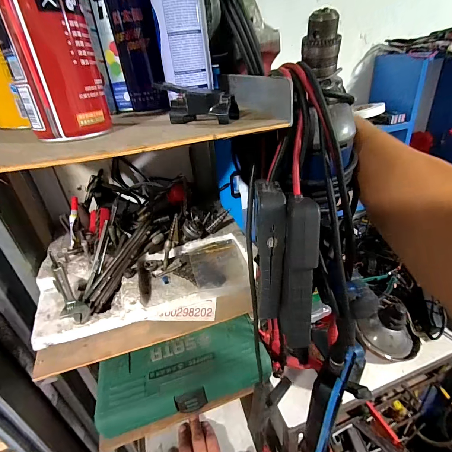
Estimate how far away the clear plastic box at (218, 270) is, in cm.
38.1
